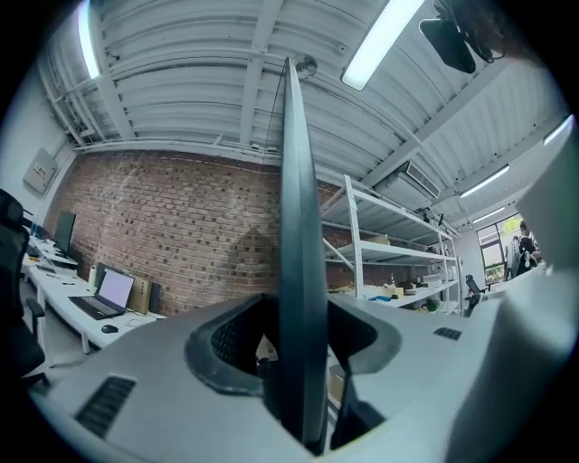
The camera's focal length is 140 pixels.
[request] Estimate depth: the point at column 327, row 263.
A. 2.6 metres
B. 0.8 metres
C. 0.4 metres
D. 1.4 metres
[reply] D
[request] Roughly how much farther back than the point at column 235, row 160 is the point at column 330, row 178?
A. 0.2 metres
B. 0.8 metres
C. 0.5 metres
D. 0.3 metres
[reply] D
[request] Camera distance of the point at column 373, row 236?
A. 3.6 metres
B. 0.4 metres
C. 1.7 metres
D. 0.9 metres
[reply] C
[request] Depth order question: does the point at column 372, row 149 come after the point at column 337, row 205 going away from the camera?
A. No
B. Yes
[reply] B
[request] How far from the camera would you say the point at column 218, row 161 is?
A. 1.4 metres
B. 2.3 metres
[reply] A
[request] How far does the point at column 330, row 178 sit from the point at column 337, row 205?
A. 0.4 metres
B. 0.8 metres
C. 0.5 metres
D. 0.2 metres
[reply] B
